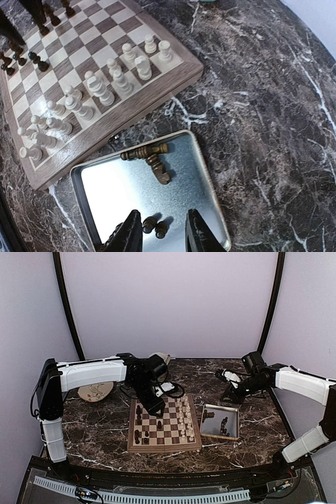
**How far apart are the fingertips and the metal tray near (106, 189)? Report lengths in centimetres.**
14 centimeters

